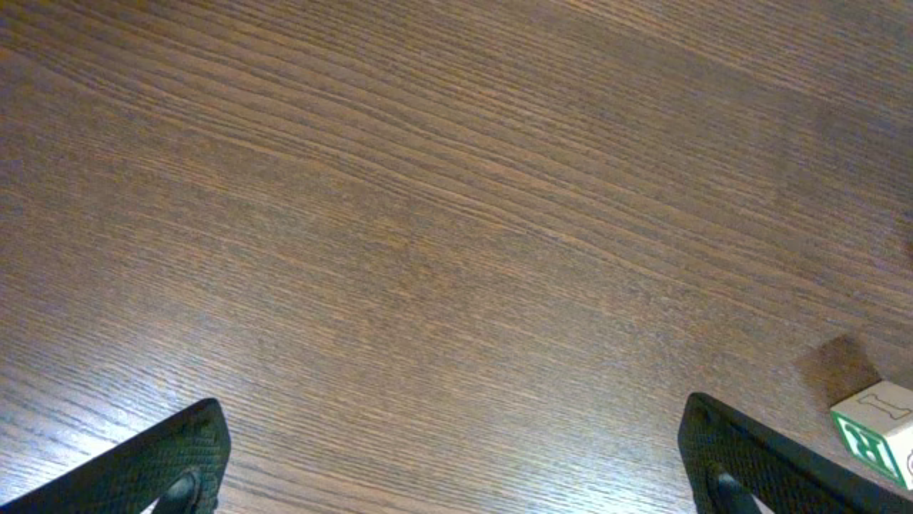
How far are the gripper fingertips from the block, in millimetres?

Roughly 230 mm.

